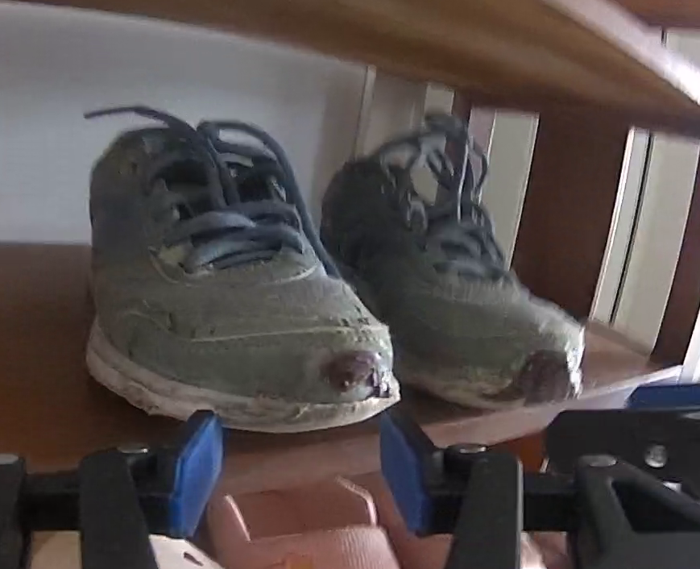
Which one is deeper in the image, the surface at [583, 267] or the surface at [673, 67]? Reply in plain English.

The surface at [583, 267], by depth.

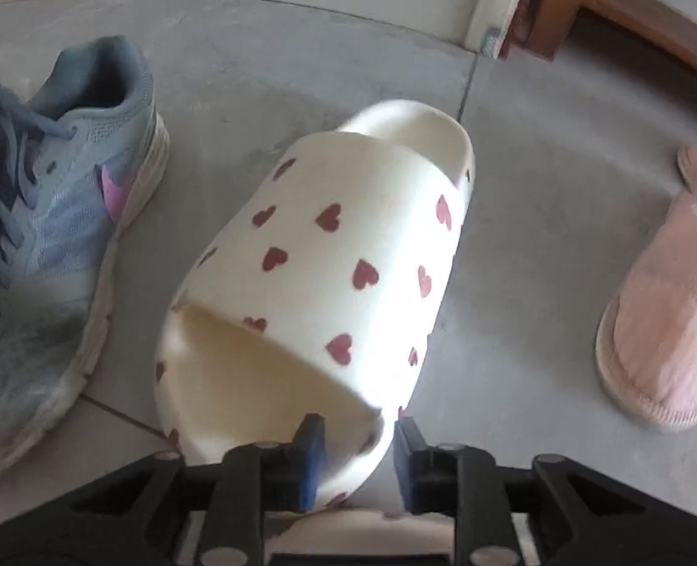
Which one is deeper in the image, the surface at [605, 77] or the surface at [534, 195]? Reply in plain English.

The surface at [605, 77], by depth.

